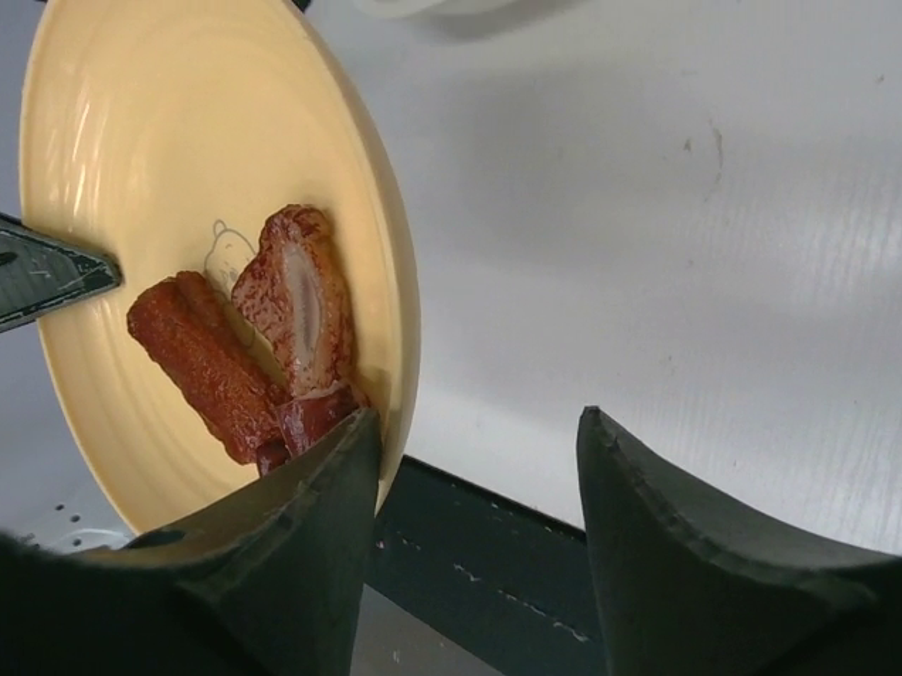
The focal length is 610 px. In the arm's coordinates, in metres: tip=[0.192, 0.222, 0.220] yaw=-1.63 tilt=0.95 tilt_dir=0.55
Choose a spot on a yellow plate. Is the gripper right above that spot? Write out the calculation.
Yellow plate: at (196, 119)
Where the gripper would land: (745, 331)
Error right in the image ≈ -0.122 m
Error up in the image ≈ 0.086 m
Image right, in the arm's axes = (cos(yaw), sin(yaw)) = (cos(-1.63), sin(-1.63)) = (-0.059, -0.998)
Image up, in the arm's axes = (-sin(yaw), cos(yaw)) = (0.998, -0.059)
Move = error right × image right + error up × image up = -0.122 × (-0.059, -0.998) + 0.086 × (0.998, -0.059) = (0.093, 0.117) m
New position = tip + move = (0.192, 0.222) + (0.093, 0.117) = (0.285, 0.339) m
Distance to move = √(0.093² + 0.117²) = 0.149 m
Lined up (within 0.02 m)? 0.149 ≥ 0.02, so no
